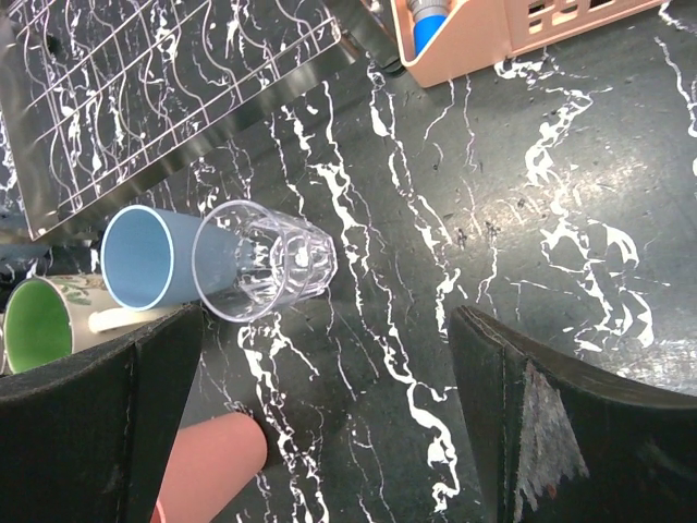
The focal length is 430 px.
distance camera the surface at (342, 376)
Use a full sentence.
Relative to the camera, the surface at (342, 376) sits at a depth of 36.0 cm.
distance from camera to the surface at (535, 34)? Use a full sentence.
The camera sees the surface at (535, 34) at a depth of 27.7 cm.
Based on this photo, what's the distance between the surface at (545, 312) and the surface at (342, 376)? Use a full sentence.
The actual distance between the surface at (545, 312) and the surface at (342, 376) is close to 16.7 cm.
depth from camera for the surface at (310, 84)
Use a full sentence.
The estimated depth of the surface at (310, 84) from the camera is 31.0 cm.
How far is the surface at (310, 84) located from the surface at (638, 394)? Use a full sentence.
Taking depth into account, the surface at (310, 84) and the surface at (638, 394) are 29.4 cm apart.
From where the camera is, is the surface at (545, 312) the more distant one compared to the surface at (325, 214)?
No
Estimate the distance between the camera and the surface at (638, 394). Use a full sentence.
Along the camera's viewing axis, the surface at (638, 394) is 7.0 cm out.
